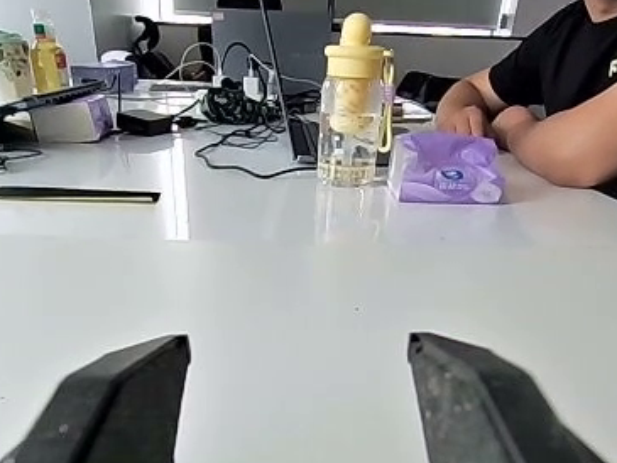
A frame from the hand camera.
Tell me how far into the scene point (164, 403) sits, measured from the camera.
Roughly 0.086 m.
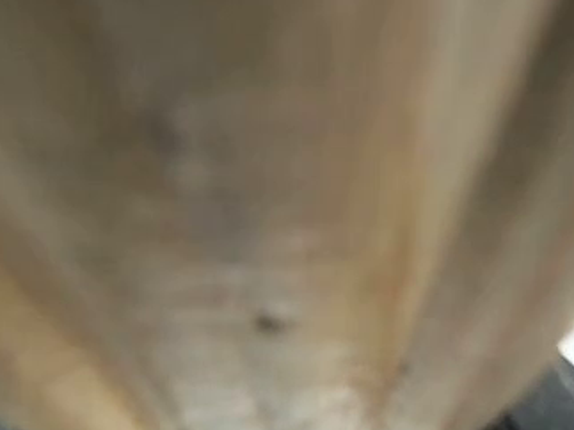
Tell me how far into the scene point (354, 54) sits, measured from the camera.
Roughly 0.047 m.
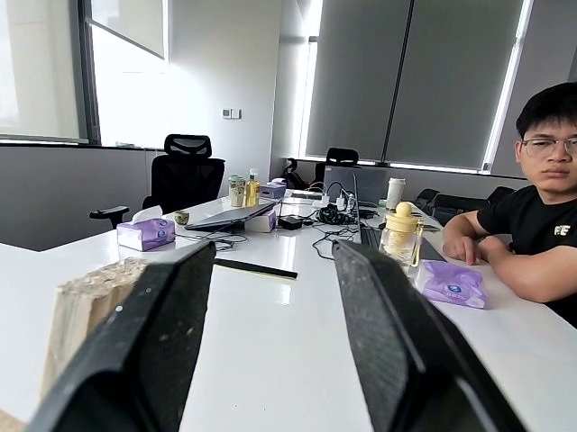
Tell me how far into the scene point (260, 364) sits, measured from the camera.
Roughly 0.366 m.
